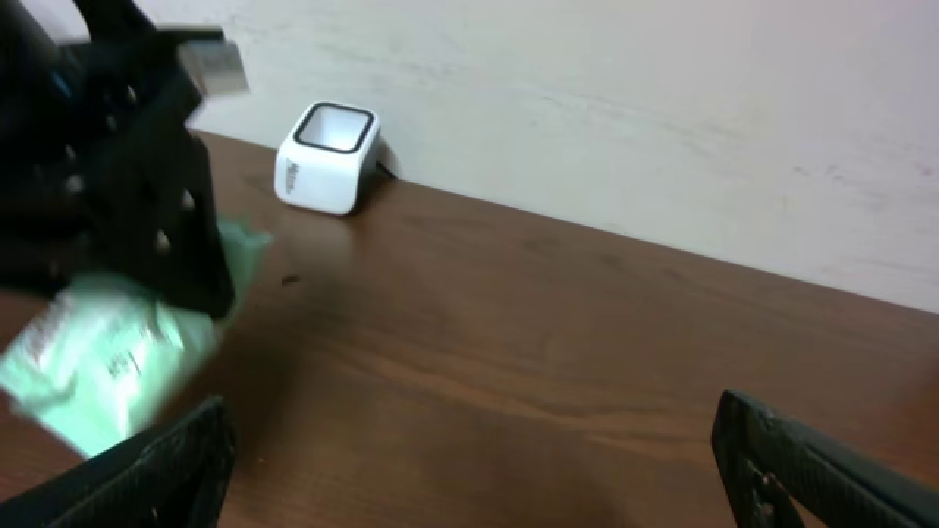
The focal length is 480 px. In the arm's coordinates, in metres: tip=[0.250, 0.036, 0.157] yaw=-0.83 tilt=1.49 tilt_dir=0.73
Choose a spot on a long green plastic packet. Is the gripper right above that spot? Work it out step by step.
Long green plastic packet: pixel (106, 354)
Where the gripper would land: below the image
Error right in the image: about -0.123 m
Error up in the image: about 0.067 m
Image right, in the arm's axes = (cos(yaw), sin(yaw)) = (cos(-0.83), sin(-0.83)) = (0.675, -0.738)
Image up, in the arm's axes = (-sin(yaw), cos(yaw)) = (0.738, 0.675)
Move = error right * image right + error up * image up = -0.123 * (0.675, -0.738) + 0.067 * (0.738, 0.675) = (-0.034, 0.136) m
Target = tip + move = (0.250, 0.036) + (-0.034, 0.136) = (0.216, 0.172) m
Length of the move = sqrt((-0.034)^2 + 0.136^2) = 0.140 m
Lined up (within 0.02 m)? 0.140 >= 0.02, so no
